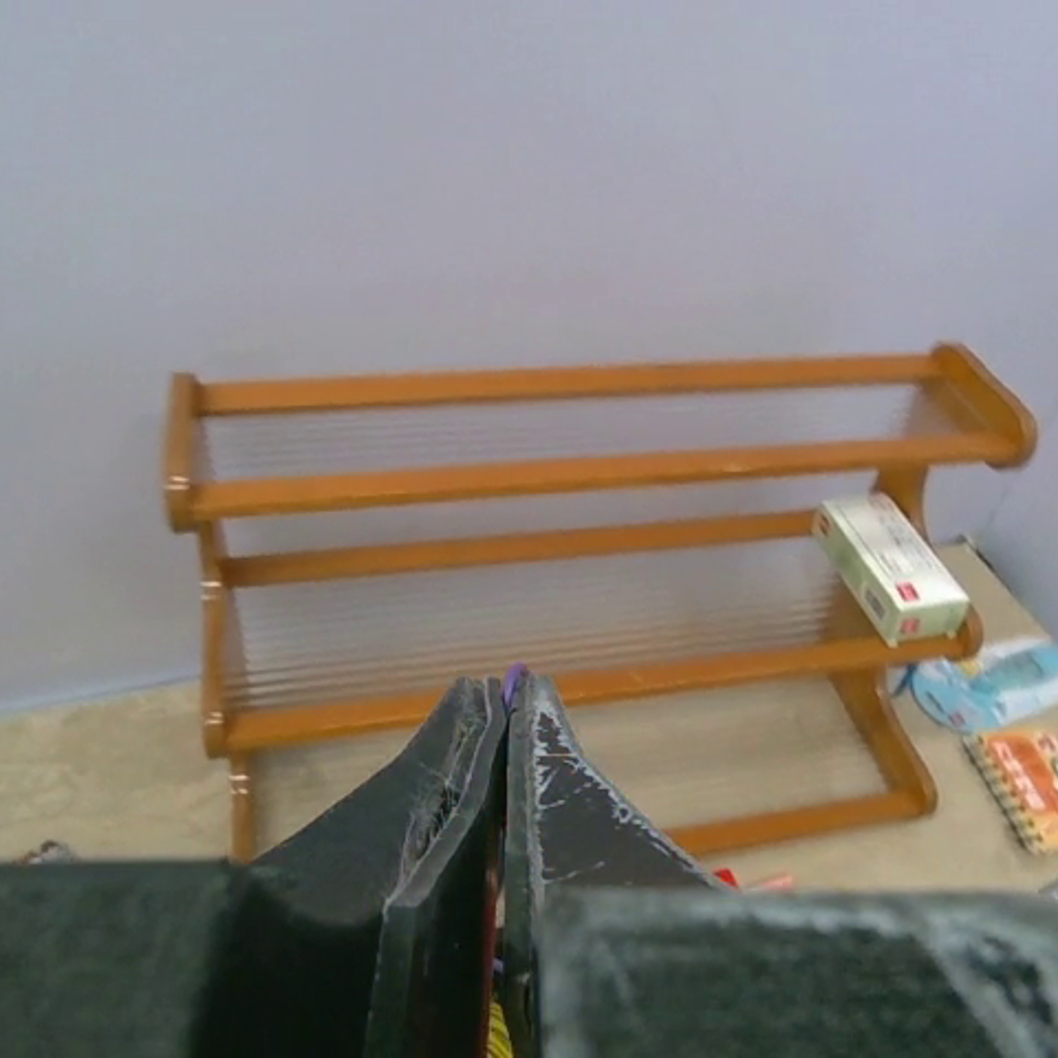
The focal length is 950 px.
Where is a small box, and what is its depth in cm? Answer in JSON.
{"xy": [911, 596], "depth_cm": 61.0}
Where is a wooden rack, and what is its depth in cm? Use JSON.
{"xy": [988, 435], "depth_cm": 57.5}
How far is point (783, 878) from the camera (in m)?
0.665
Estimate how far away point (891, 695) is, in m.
0.795
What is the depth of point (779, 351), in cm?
70.1
